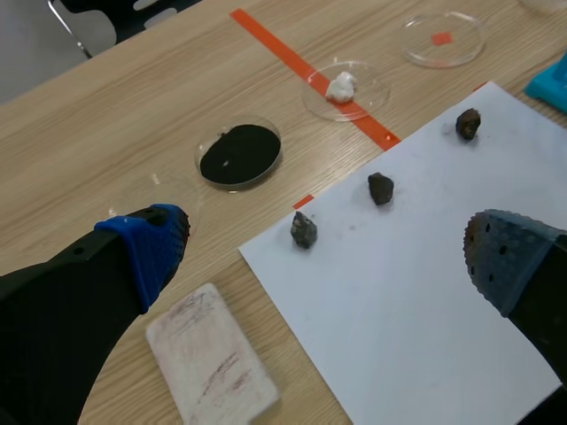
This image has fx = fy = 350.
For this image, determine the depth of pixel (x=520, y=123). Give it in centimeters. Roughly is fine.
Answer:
Around 32 centimeters.
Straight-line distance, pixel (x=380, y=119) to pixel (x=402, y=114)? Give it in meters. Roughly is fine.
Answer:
About 0.02 meters, straight-line.
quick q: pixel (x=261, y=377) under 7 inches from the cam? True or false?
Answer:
False
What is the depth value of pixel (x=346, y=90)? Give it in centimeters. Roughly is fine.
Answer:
The camera is 36 centimeters from pixel (x=346, y=90).
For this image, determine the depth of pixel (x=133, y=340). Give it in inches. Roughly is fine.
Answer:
11 inches.
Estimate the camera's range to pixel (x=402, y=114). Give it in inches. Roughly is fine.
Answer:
The depth is 14 inches.
